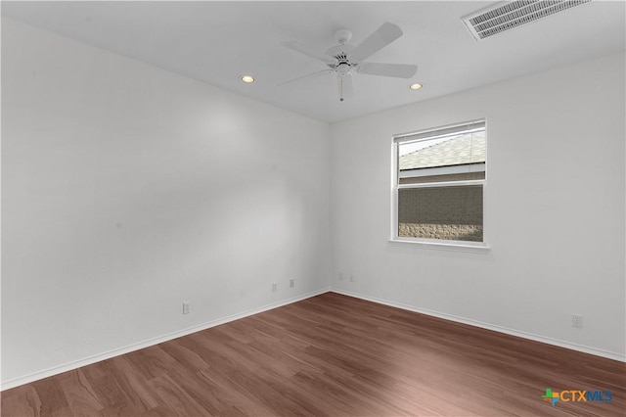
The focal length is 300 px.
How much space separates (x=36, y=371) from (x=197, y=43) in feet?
9.71

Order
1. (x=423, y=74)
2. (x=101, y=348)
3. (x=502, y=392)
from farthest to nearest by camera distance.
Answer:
(x=423, y=74)
(x=101, y=348)
(x=502, y=392)

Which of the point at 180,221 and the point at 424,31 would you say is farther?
the point at 180,221

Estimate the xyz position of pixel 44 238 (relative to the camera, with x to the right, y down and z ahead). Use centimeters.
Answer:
(-216, 24, 243)

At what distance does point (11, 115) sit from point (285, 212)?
2.93m

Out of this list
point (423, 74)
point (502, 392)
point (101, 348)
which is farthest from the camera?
point (423, 74)

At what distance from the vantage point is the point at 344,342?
308cm

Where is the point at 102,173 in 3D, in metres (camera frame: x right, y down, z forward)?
(-1.90, -0.31, 2.72)

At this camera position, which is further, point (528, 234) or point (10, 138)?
point (528, 234)

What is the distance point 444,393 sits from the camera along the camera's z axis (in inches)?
87.0

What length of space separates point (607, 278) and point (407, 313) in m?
2.02

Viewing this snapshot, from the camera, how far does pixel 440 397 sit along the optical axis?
2162mm

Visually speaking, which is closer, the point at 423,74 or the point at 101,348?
the point at 101,348

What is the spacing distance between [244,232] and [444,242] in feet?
8.51

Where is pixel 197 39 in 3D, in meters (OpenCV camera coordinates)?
(-0.98, -1.43, 2.55)

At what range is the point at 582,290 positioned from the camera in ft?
9.55

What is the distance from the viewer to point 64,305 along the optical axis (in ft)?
8.25

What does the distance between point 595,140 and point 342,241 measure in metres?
3.21

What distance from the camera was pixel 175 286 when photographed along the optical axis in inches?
126

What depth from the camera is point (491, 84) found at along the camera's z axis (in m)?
3.44

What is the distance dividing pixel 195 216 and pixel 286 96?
187 centimetres

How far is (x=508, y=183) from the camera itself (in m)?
3.35

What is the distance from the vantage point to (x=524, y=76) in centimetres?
321
